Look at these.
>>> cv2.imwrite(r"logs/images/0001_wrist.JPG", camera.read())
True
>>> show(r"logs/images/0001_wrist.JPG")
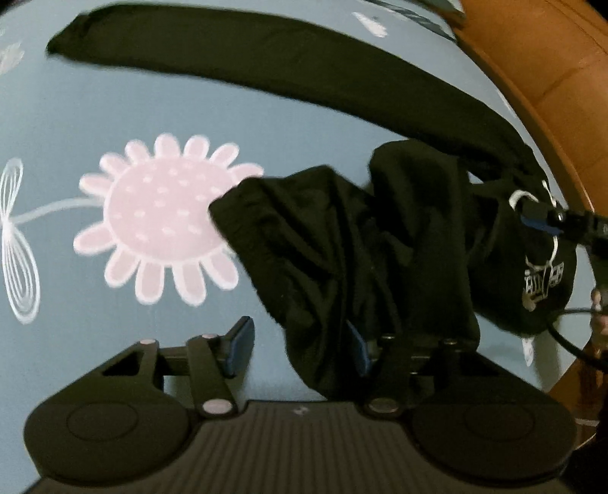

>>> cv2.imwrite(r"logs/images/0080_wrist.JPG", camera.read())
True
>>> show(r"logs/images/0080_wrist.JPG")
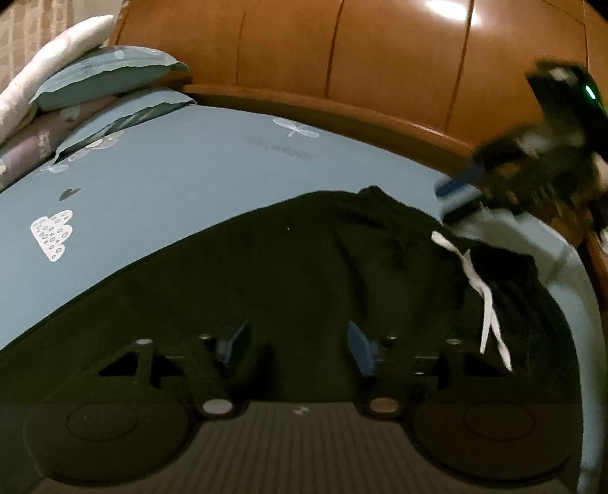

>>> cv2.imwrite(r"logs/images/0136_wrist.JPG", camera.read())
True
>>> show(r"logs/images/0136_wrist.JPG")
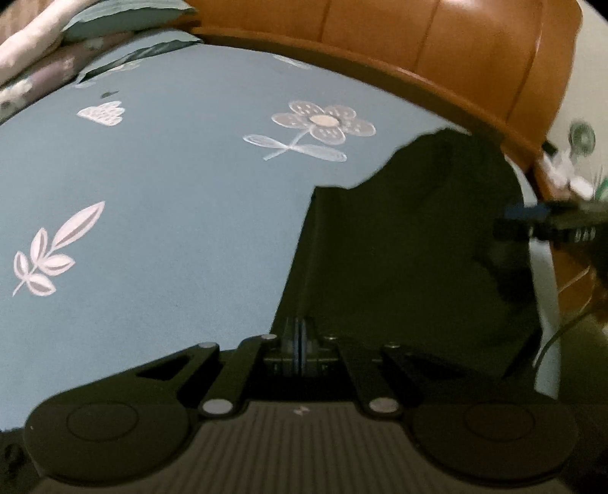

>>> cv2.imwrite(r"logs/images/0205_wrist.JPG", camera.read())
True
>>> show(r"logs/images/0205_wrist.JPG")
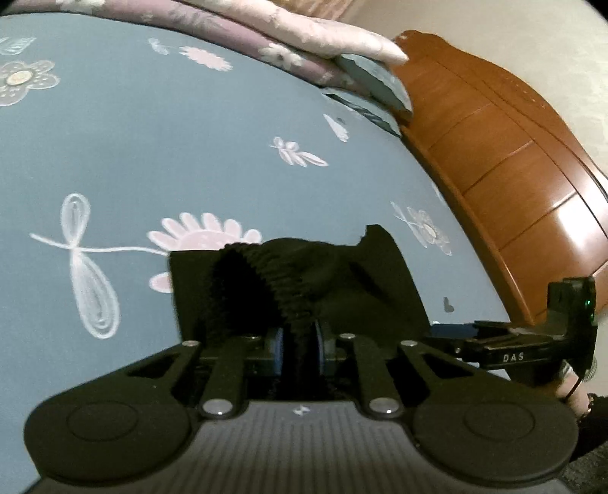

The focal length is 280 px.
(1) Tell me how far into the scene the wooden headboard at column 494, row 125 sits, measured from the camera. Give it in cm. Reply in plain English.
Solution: I'd say 84.7 cm.
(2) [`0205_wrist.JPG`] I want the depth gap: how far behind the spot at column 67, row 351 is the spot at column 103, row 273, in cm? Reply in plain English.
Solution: Around 4.9 cm, I think.
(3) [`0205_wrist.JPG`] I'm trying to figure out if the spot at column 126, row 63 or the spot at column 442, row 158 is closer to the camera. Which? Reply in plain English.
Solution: That's the spot at column 126, row 63.
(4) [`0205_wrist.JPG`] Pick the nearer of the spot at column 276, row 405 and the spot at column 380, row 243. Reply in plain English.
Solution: The spot at column 276, row 405.
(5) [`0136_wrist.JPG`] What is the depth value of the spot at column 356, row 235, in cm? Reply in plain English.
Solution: Close to 23.9 cm.
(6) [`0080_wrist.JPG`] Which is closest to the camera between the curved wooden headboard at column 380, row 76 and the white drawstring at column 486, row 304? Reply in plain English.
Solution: The white drawstring is nearer the lens.
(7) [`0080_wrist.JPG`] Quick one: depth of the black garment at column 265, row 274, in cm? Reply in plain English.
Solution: That's 24.3 cm.
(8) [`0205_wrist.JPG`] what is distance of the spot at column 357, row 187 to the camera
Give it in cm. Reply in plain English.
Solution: 55.3 cm from the camera.
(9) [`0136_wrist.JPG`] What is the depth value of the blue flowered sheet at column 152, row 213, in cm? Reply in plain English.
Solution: Close to 22.8 cm.
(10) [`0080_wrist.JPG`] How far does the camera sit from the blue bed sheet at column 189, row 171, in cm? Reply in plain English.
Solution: The depth is 39.1 cm.
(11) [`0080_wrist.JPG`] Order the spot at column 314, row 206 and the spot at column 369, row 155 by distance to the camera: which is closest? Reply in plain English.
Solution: the spot at column 314, row 206
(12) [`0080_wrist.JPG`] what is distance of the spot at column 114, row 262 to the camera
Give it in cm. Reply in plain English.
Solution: Close to 24.5 cm.
